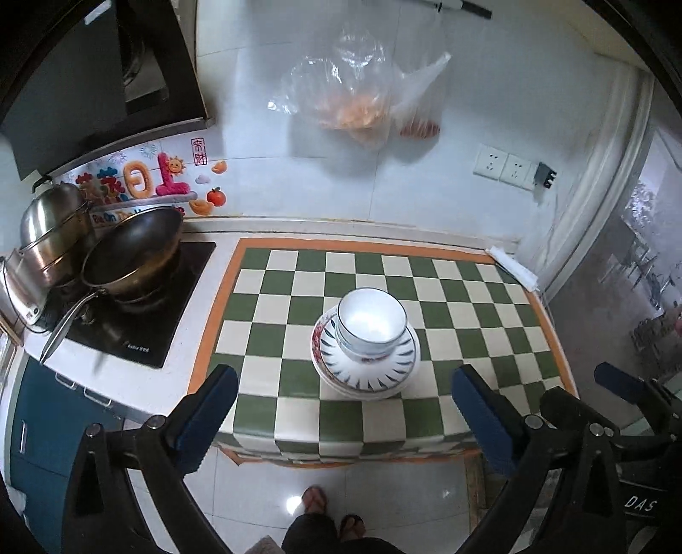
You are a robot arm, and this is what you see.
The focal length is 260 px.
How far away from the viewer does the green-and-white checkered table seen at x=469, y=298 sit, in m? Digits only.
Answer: 0.640
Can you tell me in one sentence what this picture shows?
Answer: A kitchen seen from above, with a bowl and plates stacked on a green-and-white checkered surface, a pan on a black cooktop to the left, and dark gripper arms reaching in from the bottom.
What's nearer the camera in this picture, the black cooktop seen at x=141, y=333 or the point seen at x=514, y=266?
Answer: black cooktop
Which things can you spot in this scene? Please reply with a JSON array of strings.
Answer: ["white bowl", "patterned plates", "checkered surface", "dark pan", "metal pots", "black cooktop", "range hood", "plastic bags", "wall sockets", "black plug", "colorful wall stickers", "blue cabinets", "tiled floor", "person's feet", "gripper arms"]
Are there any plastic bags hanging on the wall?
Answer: Yes, clear plastic bags are hanging on the wall.
